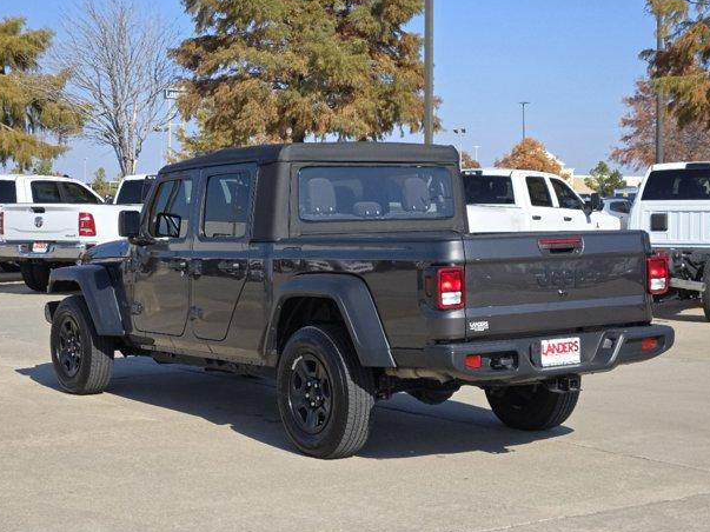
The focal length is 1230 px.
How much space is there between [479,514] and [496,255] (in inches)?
58.5

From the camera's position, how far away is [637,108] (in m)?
59.8

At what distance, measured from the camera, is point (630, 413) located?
9.14 m

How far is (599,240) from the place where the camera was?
7344 millimetres

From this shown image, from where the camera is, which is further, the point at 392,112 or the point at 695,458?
the point at 392,112

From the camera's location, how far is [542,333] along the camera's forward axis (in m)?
7.10

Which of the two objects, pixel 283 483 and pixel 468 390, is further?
pixel 468 390

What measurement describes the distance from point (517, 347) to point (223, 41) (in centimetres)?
2811

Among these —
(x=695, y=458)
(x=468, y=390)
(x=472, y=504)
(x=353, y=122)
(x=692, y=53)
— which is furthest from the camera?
(x=353, y=122)

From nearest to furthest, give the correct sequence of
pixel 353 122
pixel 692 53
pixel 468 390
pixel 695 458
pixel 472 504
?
pixel 472 504
pixel 695 458
pixel 468 390
pixel 692 53
pixel 353 122

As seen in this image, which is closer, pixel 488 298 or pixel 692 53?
pixel 488 298

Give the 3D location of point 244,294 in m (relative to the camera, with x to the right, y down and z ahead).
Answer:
(-0.72, 0.19, 8.03)

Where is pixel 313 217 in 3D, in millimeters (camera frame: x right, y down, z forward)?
(-269, -319, 8049)

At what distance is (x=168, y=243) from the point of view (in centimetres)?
897

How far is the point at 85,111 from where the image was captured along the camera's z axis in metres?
37.4

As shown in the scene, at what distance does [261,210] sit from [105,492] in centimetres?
221

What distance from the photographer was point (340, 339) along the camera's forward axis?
24.1 feet

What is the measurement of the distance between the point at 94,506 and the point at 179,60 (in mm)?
29205

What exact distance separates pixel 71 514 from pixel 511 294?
266 cm

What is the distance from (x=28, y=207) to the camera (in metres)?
21.1

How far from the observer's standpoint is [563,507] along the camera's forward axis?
6.27m

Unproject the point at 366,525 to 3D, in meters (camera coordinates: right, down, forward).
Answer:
(0.06, 1.25, 5.94)

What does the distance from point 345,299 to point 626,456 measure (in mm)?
2050
